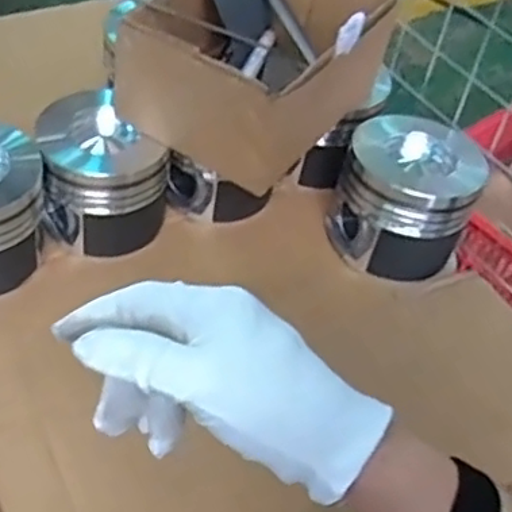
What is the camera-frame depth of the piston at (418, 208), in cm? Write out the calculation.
Opposite edges: (432, 120), (378, 277)
Physical size across the line of sight ~ 14.6 cm
Size in the image = sqrt((432 - 378)**2 + (277 - 120)**2) = 166 px
Focal length ~ 770 px
Depth = focal length * physical size / size in the image = 770 * 14.6 / 166 = 67.7 cm
